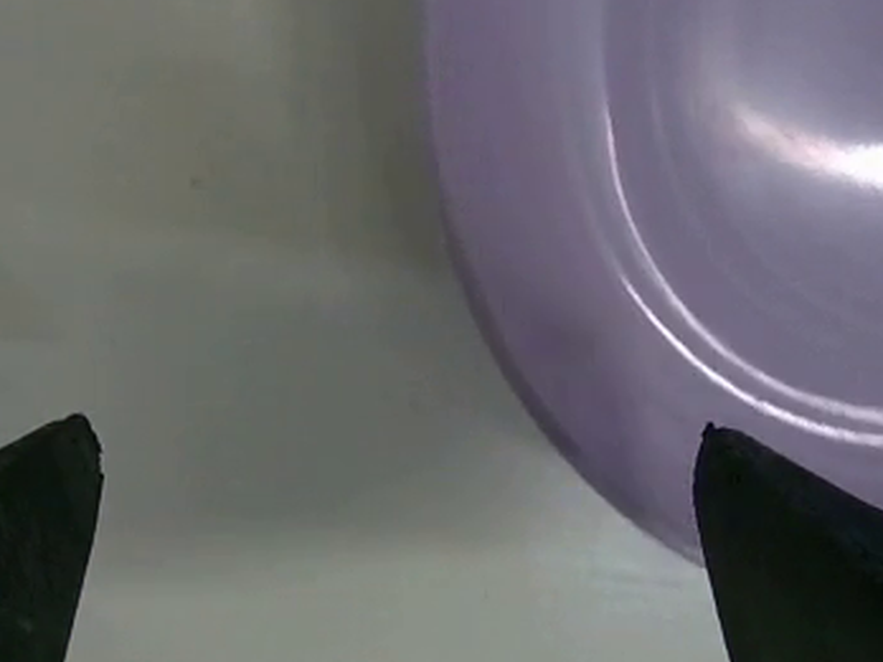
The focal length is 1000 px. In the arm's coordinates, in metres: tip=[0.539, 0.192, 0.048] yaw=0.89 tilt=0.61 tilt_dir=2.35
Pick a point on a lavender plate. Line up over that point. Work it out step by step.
Lavender plate: pixel (841, 26)
Going straight down, the gripper lands at: (398, 398)
Offset right in the image ≈ 0.068 m
Offset up in the image ≈ 0.062 m
Image right, in the arm's axes = (cos(yaw), sin(yaw)) = (cos(0.89), sin(0.89)) = (0.629, 0.777)
Image up, in the arm's axes = (-sin(yaw), cos(yaw)) = (-0.777, 0.629)
Move = offset right × image right + offset up × image up = 0.068 × (0.629, 0.777) + 0.062 × (-0.777, 0.629) = (-0.005, 0.092) m
New position = tip + move = (0.539, 0.192) + (-0.005, 0.092) = (0.534, 0.284) m
Distance to move = √((-0.005)² + 0.092²) = 0.092 m
Lined up to begin with (within 0.02 m)? 0.092 ≥ 0.02, so no
